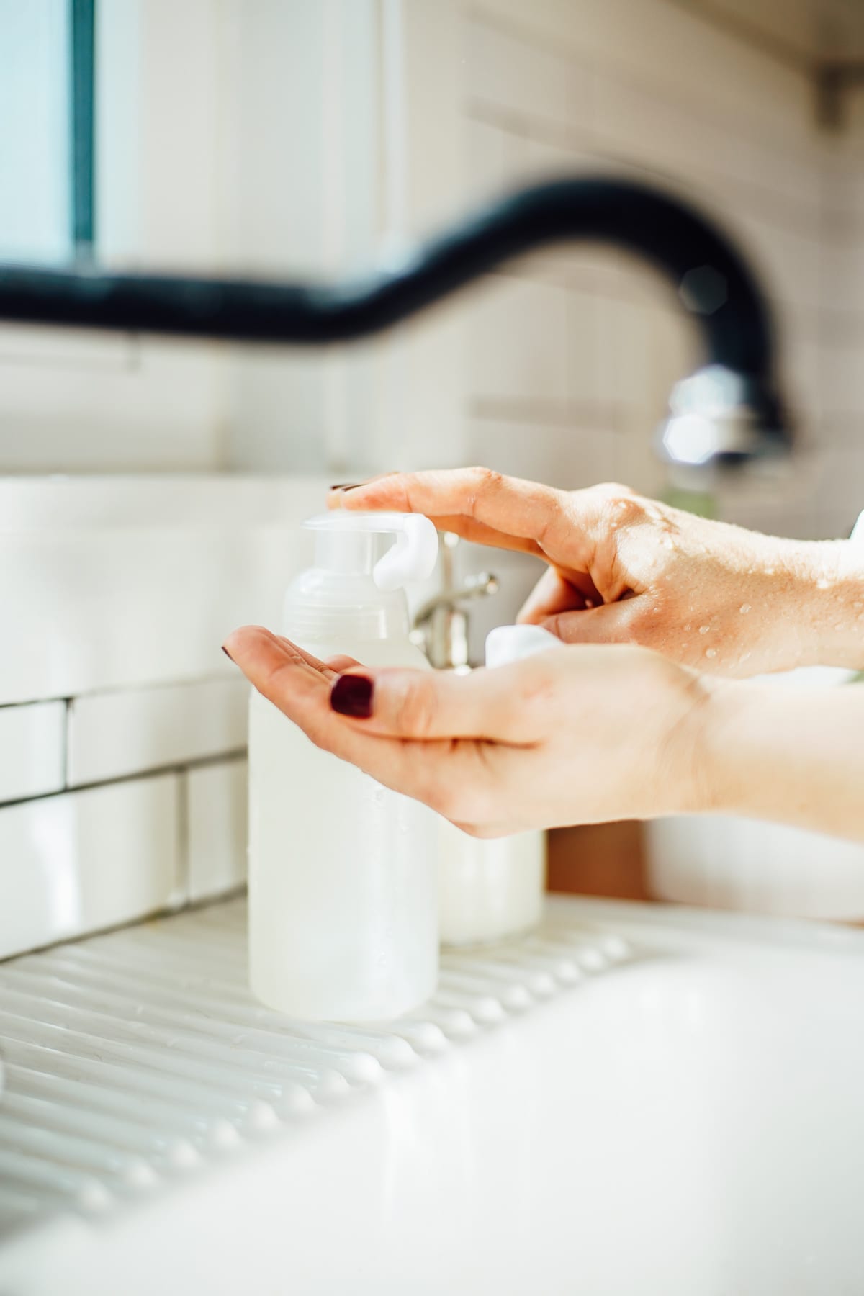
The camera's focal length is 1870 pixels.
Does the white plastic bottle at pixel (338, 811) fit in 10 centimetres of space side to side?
Yes

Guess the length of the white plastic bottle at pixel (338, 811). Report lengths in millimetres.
185 millimetres

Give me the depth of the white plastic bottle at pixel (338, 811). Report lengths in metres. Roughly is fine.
0.69 metres

